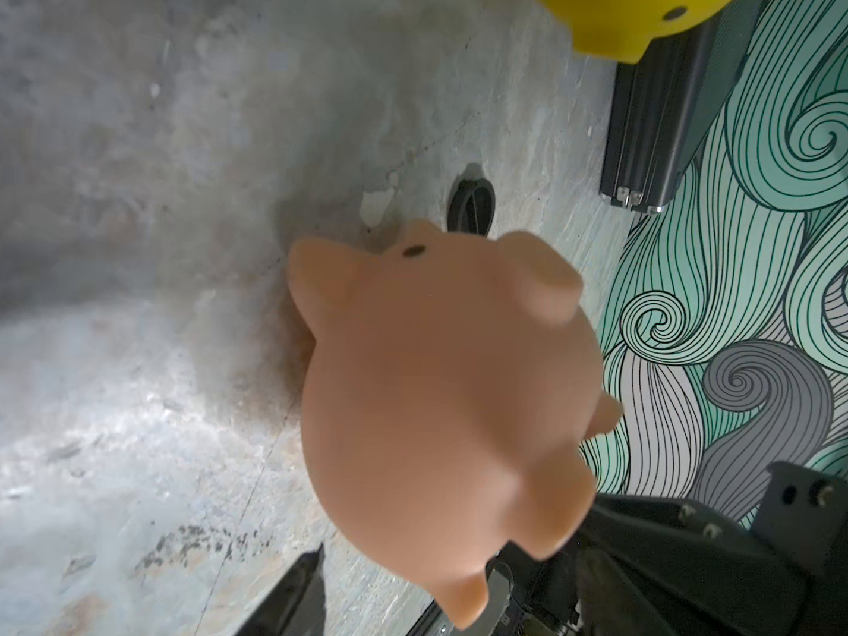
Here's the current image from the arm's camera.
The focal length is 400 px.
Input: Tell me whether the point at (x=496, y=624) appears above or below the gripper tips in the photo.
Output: below
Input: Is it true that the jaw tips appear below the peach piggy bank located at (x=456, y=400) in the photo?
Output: yes
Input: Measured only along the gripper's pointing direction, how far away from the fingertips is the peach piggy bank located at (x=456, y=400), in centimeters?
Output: about 3 cm
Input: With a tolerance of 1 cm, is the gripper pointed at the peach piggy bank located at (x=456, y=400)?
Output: no
